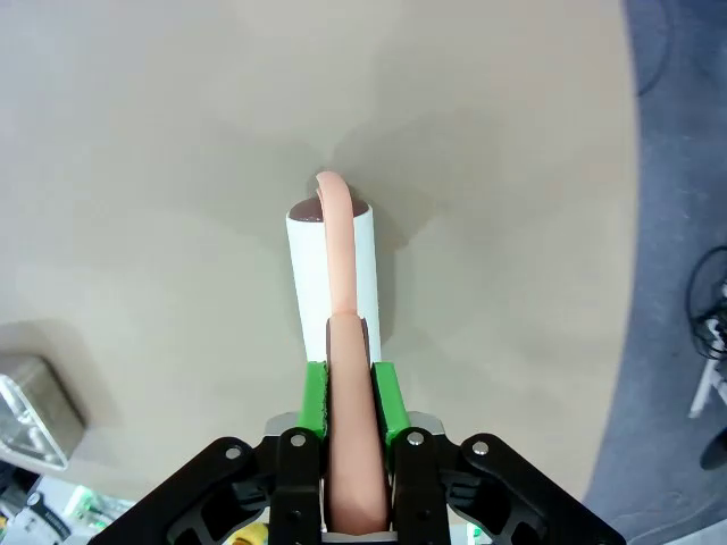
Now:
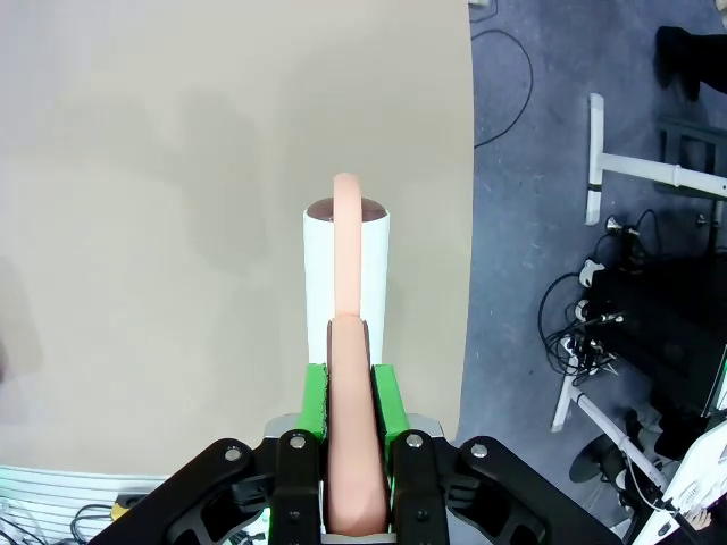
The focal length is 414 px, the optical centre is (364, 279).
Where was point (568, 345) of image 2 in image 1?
[714, 327]
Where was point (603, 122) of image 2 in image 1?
out of view
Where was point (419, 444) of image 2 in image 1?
on the gripper
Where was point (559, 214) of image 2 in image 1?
[709, 180]
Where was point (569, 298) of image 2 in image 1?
[718, 274]
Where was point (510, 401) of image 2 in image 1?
[651, 384]
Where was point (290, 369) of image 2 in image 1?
hidden
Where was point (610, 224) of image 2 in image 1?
out of view
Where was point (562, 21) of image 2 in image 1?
out of view
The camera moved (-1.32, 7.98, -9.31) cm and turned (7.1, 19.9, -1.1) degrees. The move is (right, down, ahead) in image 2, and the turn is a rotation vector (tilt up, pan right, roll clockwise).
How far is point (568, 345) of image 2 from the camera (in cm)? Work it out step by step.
In image 1: (714, 327)
Lens distortion: too large to triangulate
Depth by eye: about 150.8 cm
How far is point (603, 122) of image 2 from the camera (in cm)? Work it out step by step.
In image 1: out of view, so can't triangulate
Depth by eye: about 126.4 cm
